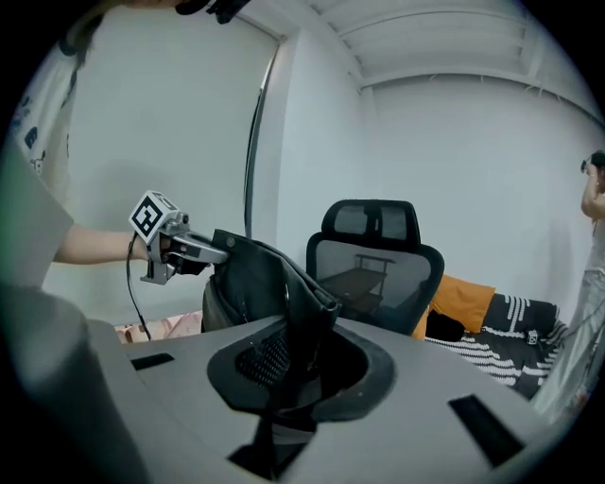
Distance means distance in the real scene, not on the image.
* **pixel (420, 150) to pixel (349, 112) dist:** 770 mm
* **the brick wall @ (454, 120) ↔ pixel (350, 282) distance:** no brick wall in view
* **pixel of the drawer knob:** drawer knob not found
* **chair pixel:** (373, 256)
